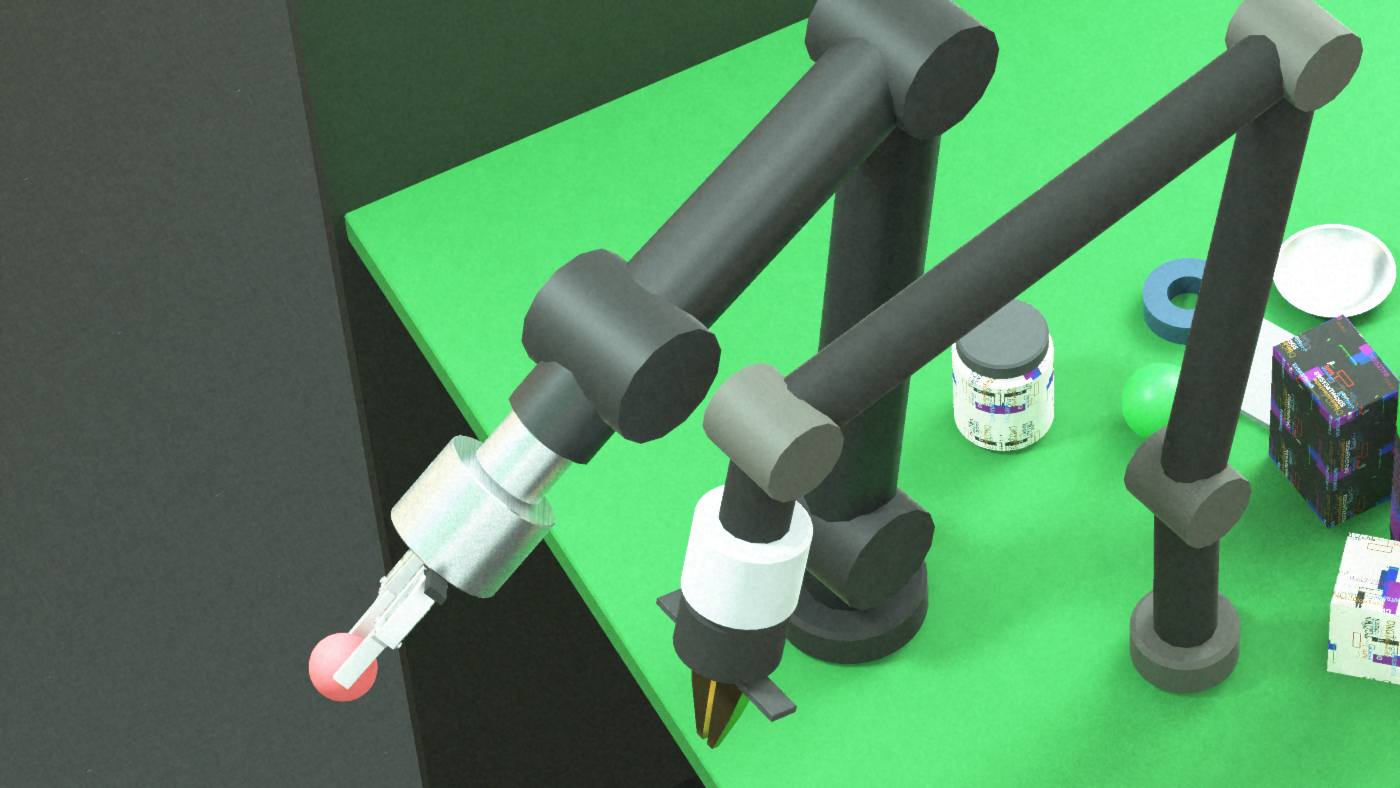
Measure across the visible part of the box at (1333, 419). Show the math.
Actual size ≈ 15.1 cm
Opposite edges: (1329, 527), (1337, 316)
Size in pixels = √((1337 - 1329)² + (527 - 316)²) = 211 px
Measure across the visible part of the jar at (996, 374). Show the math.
Actual size ≈ 7.1 cm
Opposite edges: (953, 374), (1053, 374)
Size in pixels = 1053 - 953 = 100 px
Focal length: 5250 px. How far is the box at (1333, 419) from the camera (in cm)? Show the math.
Distance = focal length · actual size / size in pixels = 5250 · 15.1 / 211 = 375.7 cm
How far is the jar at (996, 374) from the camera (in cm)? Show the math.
Distance = focal length · actual size / size in pixels = 5250 · 7.1 / 100 = 372.8 cm
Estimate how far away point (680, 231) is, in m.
3.221
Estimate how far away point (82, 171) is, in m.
5.217
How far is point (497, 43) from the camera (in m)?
3.904
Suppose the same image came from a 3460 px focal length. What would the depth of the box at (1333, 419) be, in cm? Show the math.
Distance = focal length · actual size / size in pixels = 3460 · 15.1 / 211 = 247.6 cm
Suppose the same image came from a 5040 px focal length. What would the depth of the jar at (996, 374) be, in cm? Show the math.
Distance = focal length · actual size / size in pixels = 5040 · 7.1 / 100 = 357.8 cm
